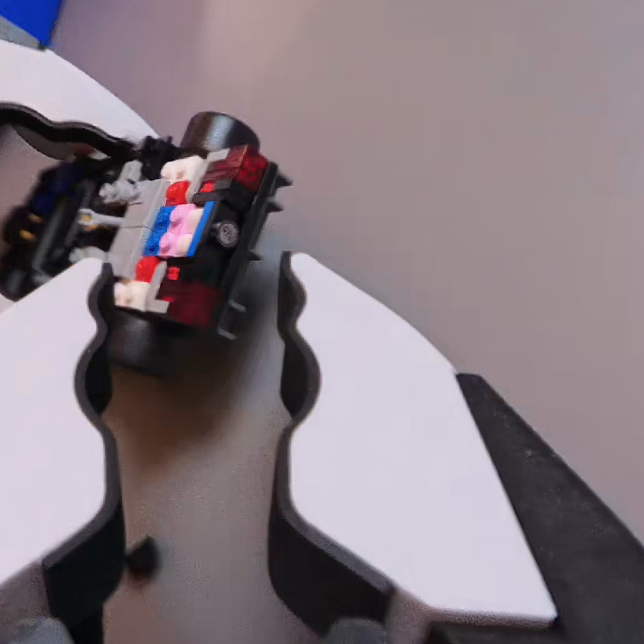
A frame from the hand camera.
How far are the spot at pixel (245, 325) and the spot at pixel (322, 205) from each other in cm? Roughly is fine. 5 cm
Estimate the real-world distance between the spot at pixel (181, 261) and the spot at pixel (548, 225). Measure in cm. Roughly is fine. 9 cm
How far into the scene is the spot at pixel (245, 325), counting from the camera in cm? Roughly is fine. 20 cm
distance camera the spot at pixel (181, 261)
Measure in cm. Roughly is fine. 16 cm
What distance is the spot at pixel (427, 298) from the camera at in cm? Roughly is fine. 18 cm
